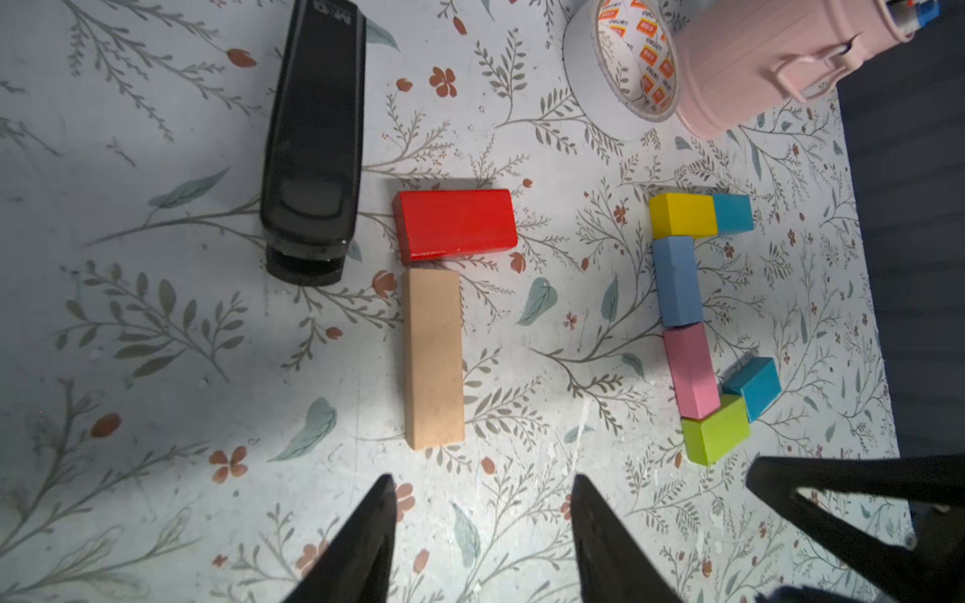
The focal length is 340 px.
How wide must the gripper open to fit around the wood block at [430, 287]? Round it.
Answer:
3 centimeters
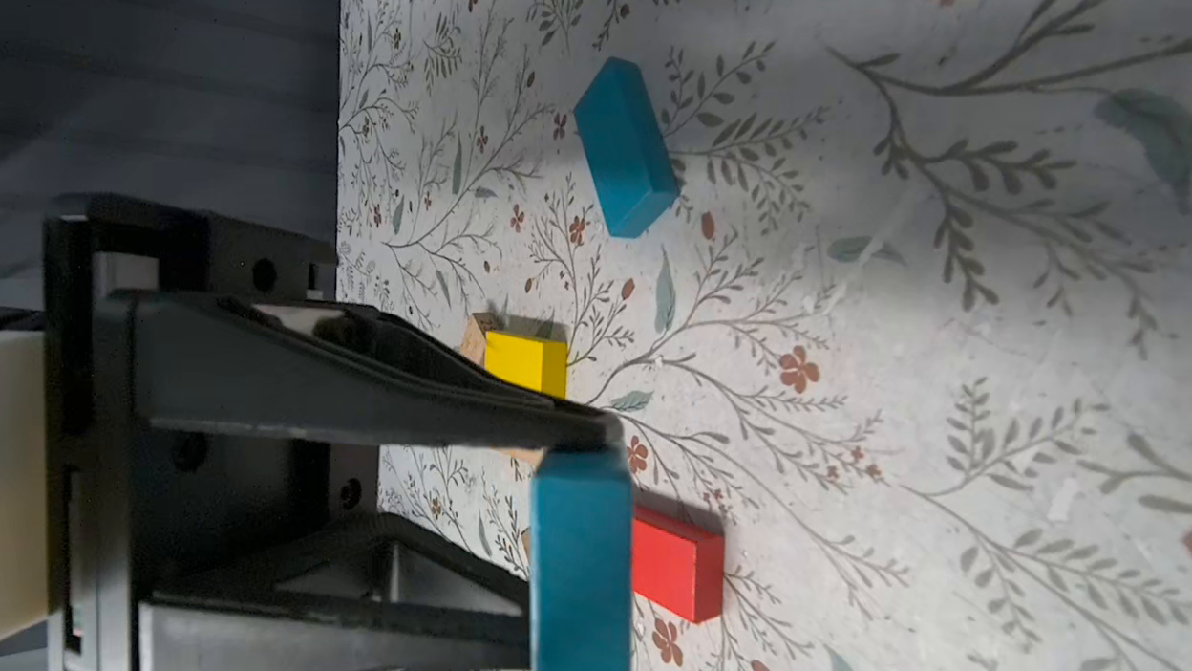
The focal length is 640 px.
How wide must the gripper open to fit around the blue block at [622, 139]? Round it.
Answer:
3 centimeters
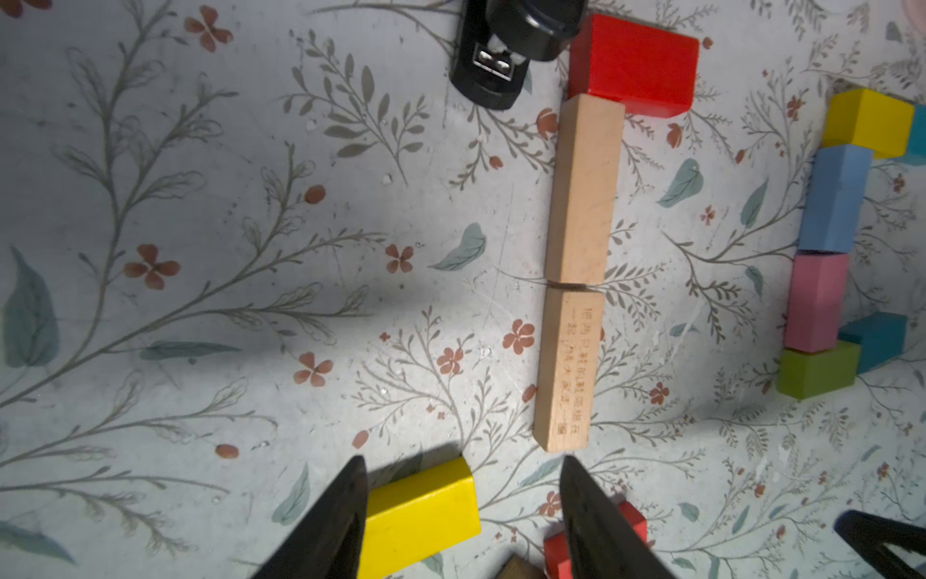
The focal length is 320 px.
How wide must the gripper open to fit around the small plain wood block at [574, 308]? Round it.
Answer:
3 centimeters
